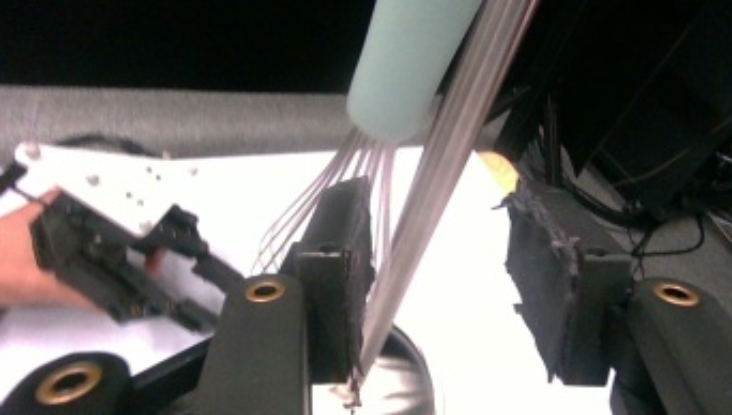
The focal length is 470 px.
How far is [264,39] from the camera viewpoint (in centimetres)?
129.8

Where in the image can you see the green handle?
(424, 26)

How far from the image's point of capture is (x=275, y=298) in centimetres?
7.1

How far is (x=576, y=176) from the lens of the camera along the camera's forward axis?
4.900ft

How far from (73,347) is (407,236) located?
273mm

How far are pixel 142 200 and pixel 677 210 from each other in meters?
1.792

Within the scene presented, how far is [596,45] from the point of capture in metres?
1.342

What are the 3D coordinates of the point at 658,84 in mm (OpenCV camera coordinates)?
(901, -379, 1362)

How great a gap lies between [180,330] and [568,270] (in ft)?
1.142

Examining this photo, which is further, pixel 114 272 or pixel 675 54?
pixel 675 54

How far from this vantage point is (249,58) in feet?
4.379

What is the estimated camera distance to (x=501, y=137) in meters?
1.622

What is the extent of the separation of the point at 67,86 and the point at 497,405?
4.464 feet

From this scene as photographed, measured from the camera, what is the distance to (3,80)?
47.73 inches

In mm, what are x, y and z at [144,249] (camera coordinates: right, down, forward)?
(-165, 31, 360)

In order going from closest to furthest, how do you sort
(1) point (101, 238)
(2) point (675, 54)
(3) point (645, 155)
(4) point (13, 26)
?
(1) point (101, 238) < (4) point (13, 26) < (2) point (675, 54) < (3) point (645, 155)

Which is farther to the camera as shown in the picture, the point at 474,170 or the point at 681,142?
the point at 681,142

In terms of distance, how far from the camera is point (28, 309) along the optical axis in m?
0.355
